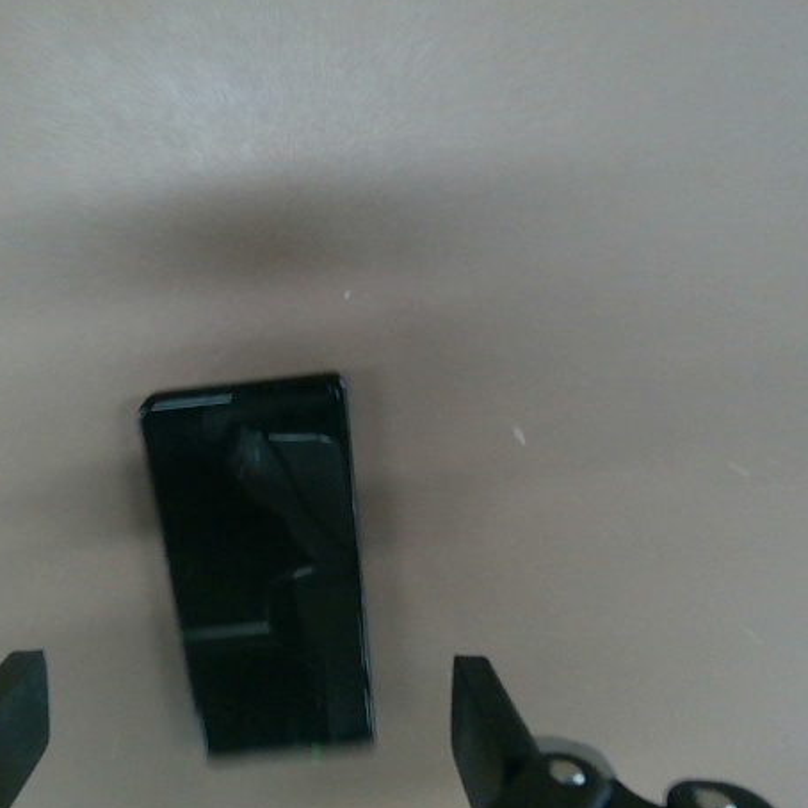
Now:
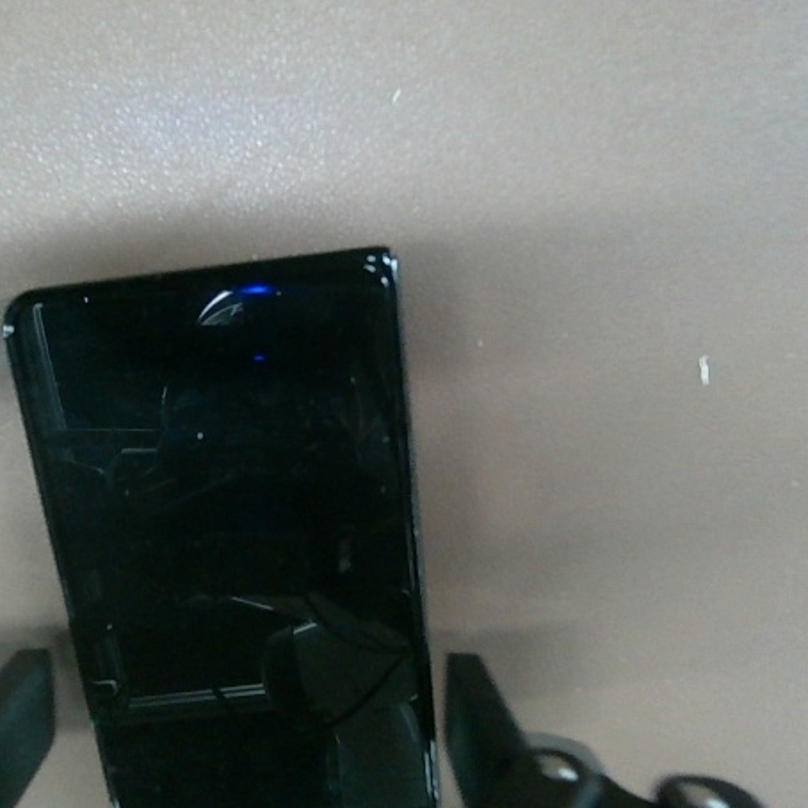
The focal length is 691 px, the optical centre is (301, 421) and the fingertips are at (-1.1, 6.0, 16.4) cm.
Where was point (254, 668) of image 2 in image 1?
[259, 607]
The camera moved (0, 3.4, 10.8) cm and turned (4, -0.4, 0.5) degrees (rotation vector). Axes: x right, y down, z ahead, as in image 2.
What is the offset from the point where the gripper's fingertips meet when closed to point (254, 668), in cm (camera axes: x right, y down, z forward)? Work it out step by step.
Same point in image 1: (259, 607)
Lens distortion: small, but the parallax is too slight for a reliable depth
Depth by eye: about 13.6 cm
Right of the camera = (x - centre x) * depth / focal length = (254 - 301) * 13.6 / 691 = -0.9 cm
Down from the camera = (y - centre y) * depth / focal length = (668 - 421) * 13.6 / 691 = 4.9 cm
Offset = (right, down, depth) - fingertips = (-0.9, 4.9, 13.6) - (-1.1, 6.0, 16.4) = (0.2, -1.1, -2.8) cm
Would the fingertips close on that exact spot? maybe
